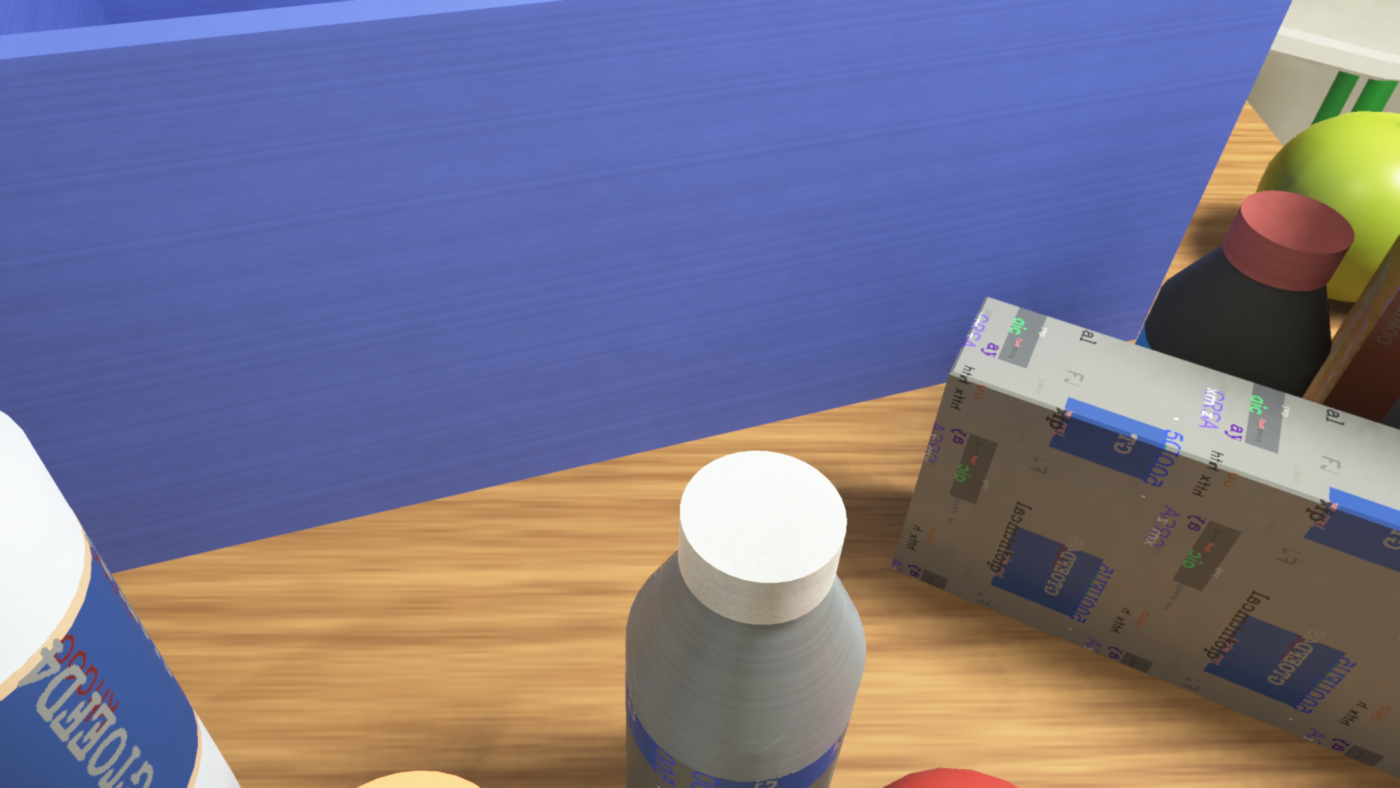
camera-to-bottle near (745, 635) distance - 188 millimeters
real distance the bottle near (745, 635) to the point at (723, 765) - 32 millimeters
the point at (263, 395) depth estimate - 299 millimeters
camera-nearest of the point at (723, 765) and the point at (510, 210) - The point at (723, 765)
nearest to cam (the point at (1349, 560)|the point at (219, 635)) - The point at (1349, 560)
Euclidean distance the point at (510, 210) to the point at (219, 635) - 158 millimeters
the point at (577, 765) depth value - 289 millimeters
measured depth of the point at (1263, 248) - 284 millimeters
